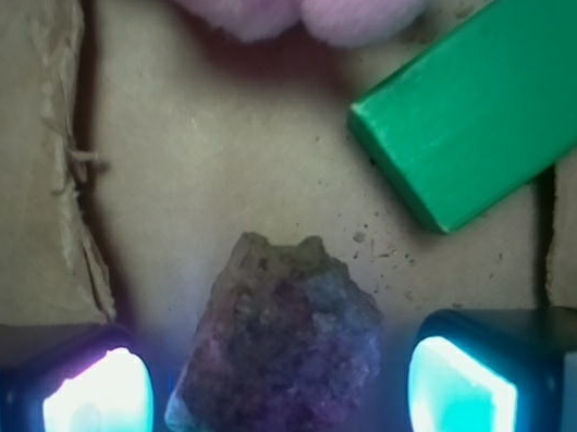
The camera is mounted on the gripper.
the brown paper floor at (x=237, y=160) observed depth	3 inches
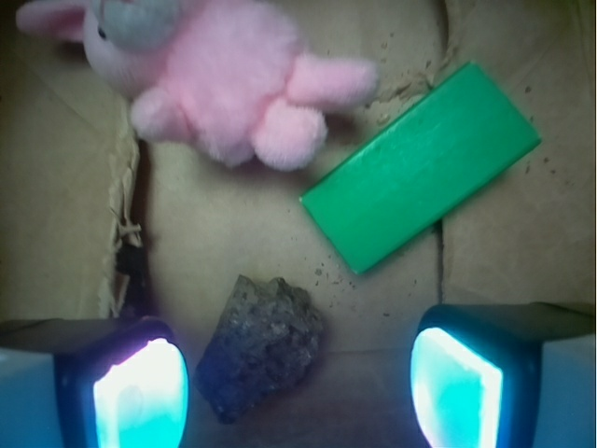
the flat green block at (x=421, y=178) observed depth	3 inches
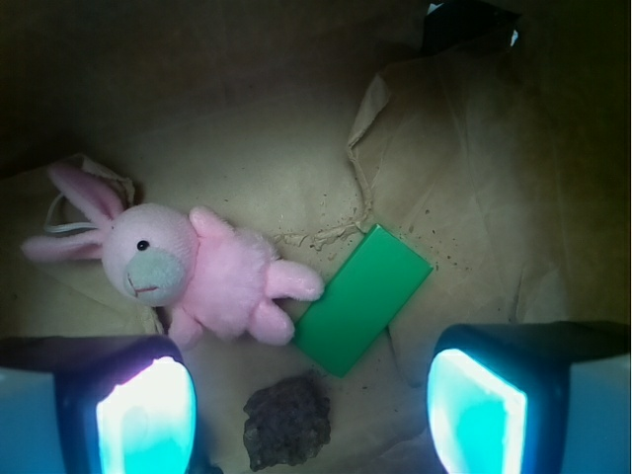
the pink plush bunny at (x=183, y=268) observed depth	4 inches
